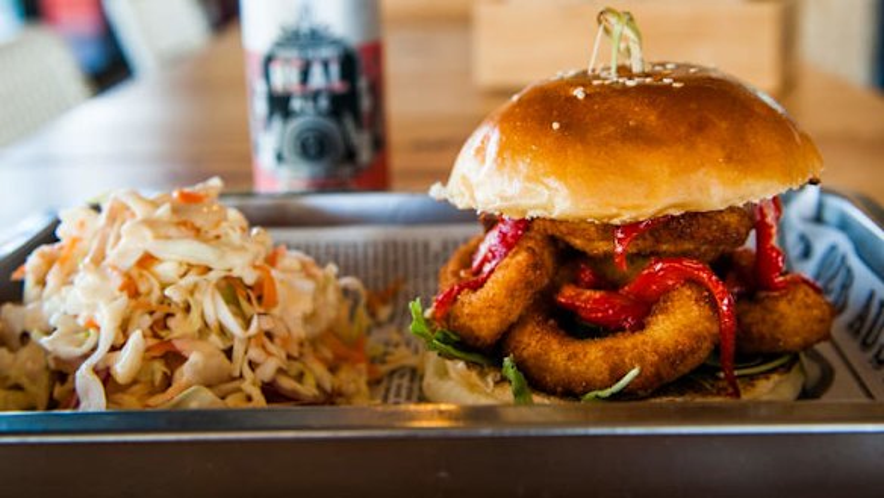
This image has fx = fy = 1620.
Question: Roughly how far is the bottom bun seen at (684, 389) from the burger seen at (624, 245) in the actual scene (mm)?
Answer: 43 mm

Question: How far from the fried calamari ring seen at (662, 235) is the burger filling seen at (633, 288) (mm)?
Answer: 17 mm

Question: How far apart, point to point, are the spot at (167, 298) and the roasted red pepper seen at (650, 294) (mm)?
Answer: 140 mm

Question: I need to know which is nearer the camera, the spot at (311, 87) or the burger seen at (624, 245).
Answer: the burger seen at (624, 245)

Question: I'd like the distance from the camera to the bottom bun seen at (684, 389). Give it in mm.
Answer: 448 mm

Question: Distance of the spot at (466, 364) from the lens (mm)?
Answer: 460 mm

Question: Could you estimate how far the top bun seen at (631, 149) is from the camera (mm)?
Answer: 435 mm

